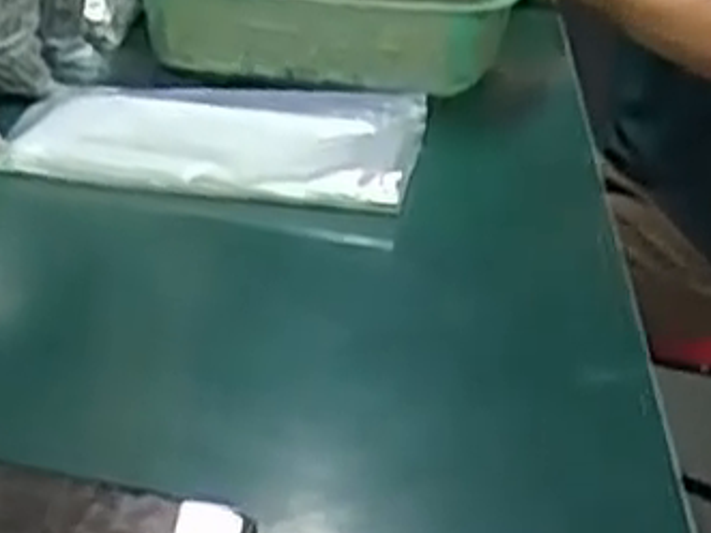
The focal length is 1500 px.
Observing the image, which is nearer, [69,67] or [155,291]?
[155,291]

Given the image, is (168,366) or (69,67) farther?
(69,67)

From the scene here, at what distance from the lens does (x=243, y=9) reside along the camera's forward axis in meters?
1.09

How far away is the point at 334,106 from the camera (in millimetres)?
987

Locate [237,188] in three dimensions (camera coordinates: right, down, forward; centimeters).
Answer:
(-6.9, -4.6, 87.5)

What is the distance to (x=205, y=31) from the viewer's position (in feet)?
3.59

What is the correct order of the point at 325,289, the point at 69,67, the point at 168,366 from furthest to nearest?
the point at 69,67 → the point at 325,289 → the point at 168,366

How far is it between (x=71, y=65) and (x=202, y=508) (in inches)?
24.48

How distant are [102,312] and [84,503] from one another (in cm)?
23.7

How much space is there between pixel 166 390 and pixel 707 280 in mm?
881

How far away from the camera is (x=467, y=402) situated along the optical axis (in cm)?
65.2

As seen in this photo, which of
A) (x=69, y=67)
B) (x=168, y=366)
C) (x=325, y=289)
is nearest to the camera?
(x=168, y=366)

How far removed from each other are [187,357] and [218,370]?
32 millimetres

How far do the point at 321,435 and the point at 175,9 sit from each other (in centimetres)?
52.6

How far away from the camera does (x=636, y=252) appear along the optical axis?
1436 millimetres

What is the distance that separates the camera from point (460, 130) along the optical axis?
1.05 metres

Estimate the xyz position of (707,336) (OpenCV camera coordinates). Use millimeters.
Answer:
(345, 68, 1481)

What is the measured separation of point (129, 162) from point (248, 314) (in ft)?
0.67

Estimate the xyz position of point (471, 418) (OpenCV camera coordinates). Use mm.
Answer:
(50, 65, 645)

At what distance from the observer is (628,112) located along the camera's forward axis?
5.021ft

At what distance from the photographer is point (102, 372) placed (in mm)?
689

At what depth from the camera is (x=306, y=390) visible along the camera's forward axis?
65.2 cm
